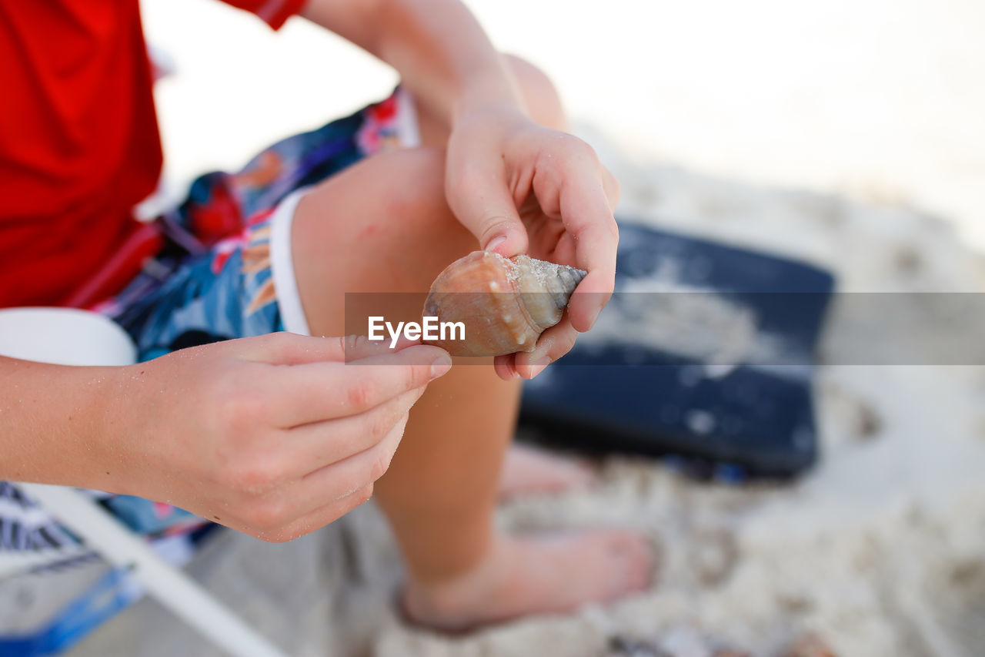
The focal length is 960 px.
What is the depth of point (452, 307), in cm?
49.5
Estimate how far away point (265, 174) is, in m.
0.758
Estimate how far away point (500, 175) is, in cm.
55.7
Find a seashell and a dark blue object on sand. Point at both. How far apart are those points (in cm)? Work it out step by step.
Seashell: pixel (500, 302), depth ≈ 48.3 cm
Dark blue object on sand: pixel (692, 361), depth ≈ 93.9 cm
Difference across the image ≈ 19.7 cm
Depth difference = 93.9 − 48.3 = 45.6 cm
Distance = √(difference across the image² + depth difference²) = √(19.7² + 45.6²) = 49.7 cm
